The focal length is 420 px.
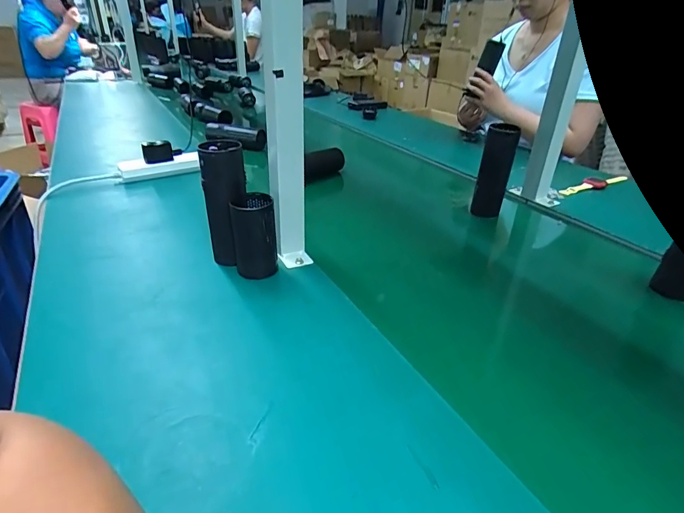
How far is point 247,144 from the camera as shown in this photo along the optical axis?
3.624 ft

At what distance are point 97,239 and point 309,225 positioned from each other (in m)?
0.39

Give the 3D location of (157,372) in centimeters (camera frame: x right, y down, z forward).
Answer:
(-18.2, 11.5, 41.0)

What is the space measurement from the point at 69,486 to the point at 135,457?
0.306ft

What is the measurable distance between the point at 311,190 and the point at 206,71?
201.2 cm

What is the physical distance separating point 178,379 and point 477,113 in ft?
3.63

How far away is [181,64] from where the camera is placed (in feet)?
8.40

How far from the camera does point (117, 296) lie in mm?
512

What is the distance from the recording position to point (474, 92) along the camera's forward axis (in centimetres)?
116.5

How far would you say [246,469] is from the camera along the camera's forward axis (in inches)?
12.81

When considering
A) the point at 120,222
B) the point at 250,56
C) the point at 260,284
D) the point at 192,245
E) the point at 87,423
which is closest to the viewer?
the point at 87,423

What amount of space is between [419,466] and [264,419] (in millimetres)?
136

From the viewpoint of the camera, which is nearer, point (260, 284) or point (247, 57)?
point (260, 284)

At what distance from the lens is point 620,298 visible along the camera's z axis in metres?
0.68

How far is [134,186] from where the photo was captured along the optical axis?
2.690ft

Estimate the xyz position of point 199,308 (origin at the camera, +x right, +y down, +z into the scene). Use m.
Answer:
(-0.172, 0.063, 0.503)

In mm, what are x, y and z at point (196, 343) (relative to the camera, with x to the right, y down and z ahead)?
(-158, 94, 451)

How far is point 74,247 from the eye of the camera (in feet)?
1.99

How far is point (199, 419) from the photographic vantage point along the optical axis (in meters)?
0.36

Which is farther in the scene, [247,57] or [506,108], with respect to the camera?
[247,57]

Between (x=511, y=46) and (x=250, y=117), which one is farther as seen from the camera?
(x=250, y=117)

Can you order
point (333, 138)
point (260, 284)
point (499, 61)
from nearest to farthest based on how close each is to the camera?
point (260, 284) → point (499, 61) → point (333, 138)

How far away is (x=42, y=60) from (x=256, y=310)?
247.0cm
